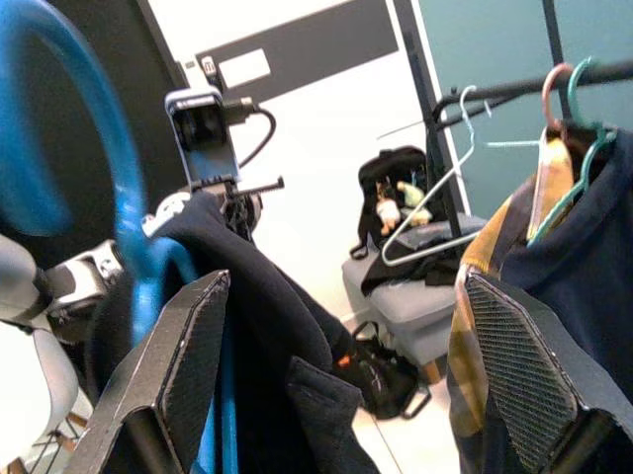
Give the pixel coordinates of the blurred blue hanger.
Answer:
(128, 238)

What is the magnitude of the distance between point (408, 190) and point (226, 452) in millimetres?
1153

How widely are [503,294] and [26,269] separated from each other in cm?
36.4

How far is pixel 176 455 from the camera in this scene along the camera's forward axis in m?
0.070

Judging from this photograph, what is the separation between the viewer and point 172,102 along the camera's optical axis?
1.004ft

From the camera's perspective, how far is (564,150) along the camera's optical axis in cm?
36.7

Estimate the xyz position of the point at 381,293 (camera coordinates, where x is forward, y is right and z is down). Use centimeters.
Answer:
(117.8, 18.7, 18.0)

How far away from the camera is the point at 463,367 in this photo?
0.396 m

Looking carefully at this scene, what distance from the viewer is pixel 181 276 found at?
0.146 meters

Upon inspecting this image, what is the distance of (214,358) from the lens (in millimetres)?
89

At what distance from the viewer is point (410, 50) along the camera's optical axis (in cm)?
72.7

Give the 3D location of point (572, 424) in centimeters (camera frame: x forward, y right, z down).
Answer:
(6.5, 4.1, 3.1)

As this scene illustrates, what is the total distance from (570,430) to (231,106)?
313 millimetres

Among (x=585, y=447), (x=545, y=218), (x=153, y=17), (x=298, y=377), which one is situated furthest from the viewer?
(x=153, y=17)

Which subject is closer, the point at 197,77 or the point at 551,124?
the point at 551,124

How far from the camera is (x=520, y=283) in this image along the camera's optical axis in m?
0.345

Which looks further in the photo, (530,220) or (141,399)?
(530,220)
